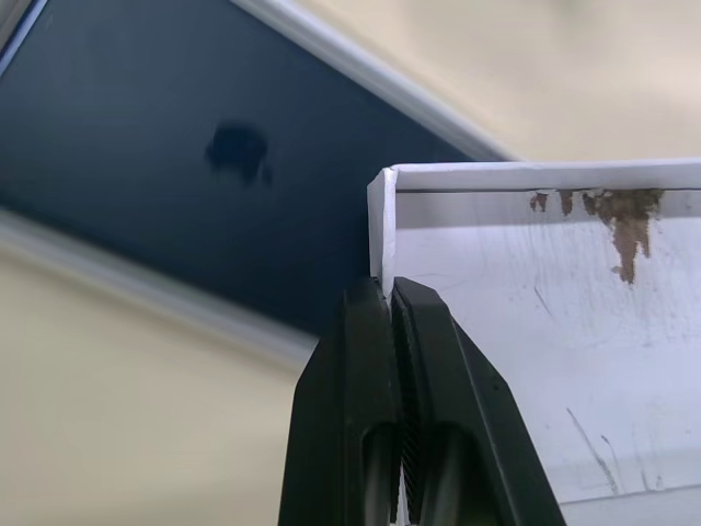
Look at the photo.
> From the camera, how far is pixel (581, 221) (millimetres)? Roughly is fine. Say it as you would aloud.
One hundred twenty-four millimetres.
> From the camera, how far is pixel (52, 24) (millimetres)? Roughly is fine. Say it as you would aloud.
One hundred fourteen millimetres.
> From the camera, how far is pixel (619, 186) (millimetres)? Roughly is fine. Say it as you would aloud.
One hundred twenty-five millimetres.
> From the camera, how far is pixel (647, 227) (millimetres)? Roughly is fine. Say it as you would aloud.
One hundred twenty-eight millimetres.
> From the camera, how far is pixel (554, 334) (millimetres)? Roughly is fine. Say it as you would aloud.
One hundred twenty millimetres.
